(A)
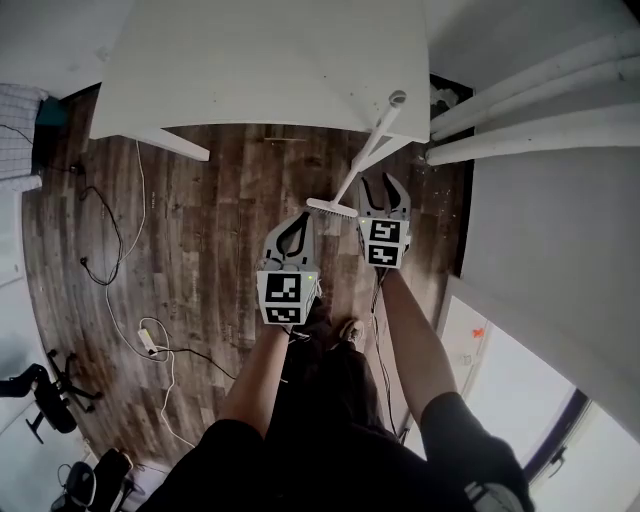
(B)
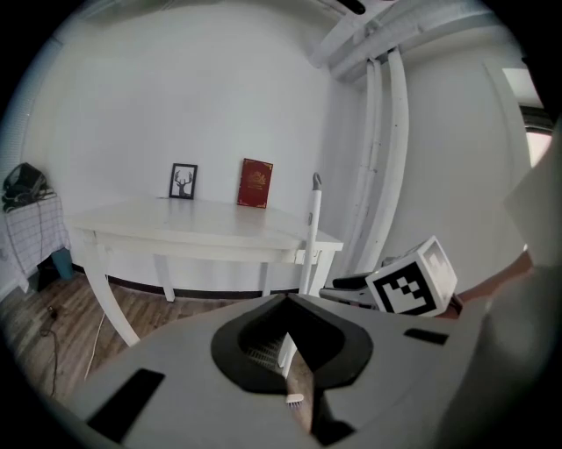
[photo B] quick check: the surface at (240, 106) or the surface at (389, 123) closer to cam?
surface at (389, 123)
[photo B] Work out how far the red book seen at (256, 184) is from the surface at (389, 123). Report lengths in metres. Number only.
0.793
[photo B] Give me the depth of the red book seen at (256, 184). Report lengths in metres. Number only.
0.736
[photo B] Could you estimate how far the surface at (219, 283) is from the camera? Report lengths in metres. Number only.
0.848
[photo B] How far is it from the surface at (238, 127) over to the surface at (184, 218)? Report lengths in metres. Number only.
0.656
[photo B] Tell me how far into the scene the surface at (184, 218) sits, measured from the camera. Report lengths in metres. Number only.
0.289
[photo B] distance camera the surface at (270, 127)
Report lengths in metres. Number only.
0.695
